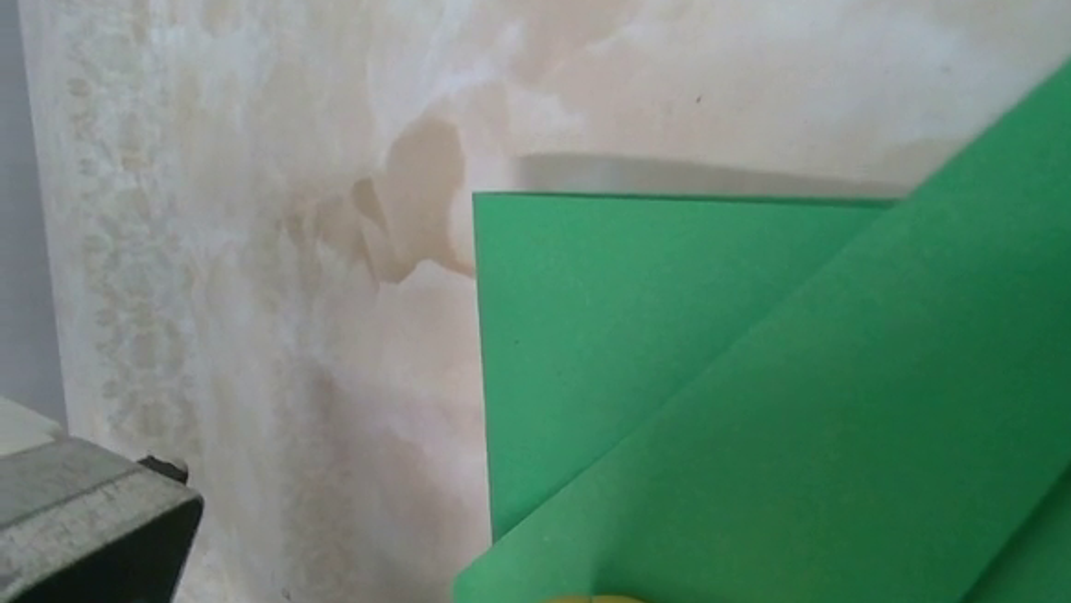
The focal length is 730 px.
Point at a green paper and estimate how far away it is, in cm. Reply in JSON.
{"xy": [813, 504], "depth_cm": 7.0}
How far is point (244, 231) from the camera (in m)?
0.19
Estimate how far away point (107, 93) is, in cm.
29.6
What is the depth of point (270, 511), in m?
0.20
